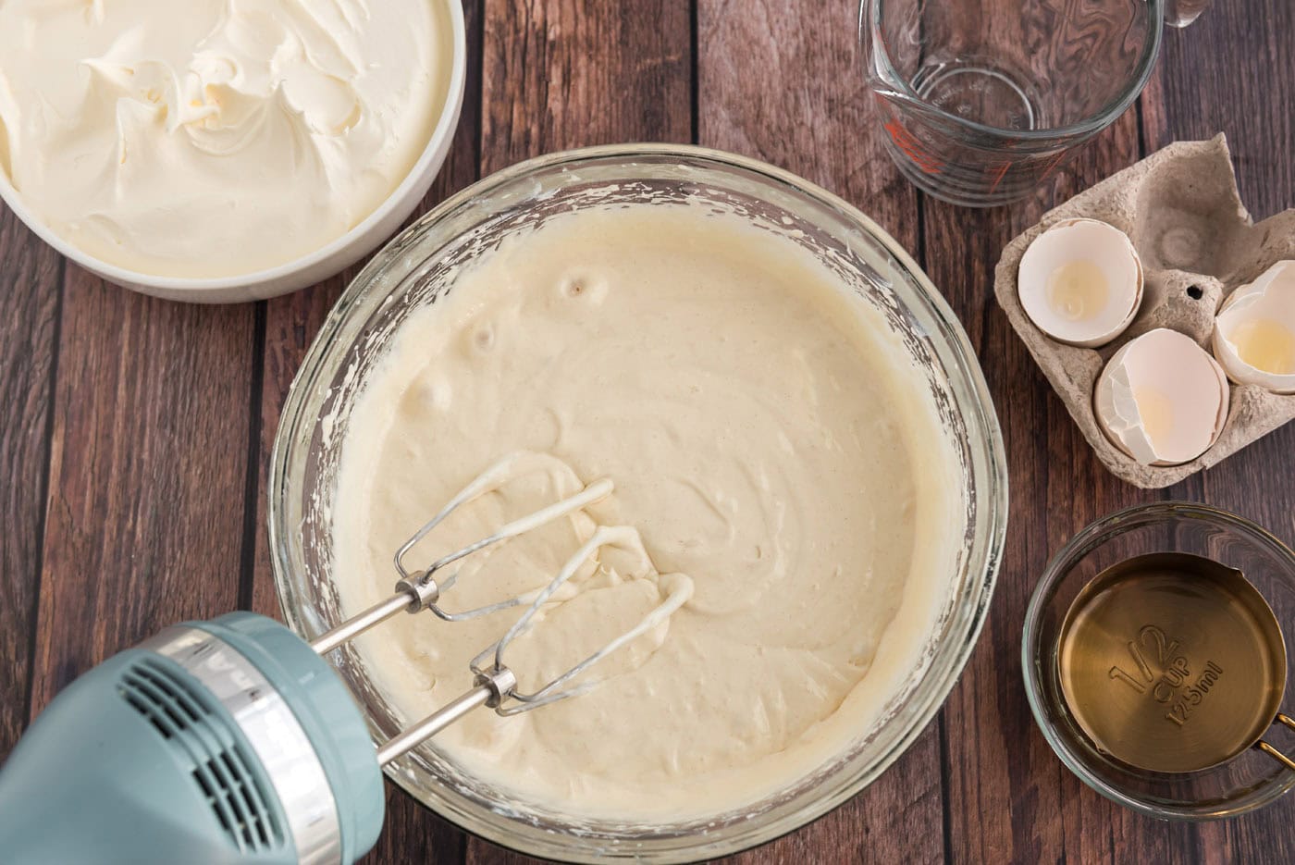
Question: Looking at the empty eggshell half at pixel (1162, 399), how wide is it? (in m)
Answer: 0.04

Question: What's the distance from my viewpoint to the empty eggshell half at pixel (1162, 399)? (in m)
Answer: 0.54

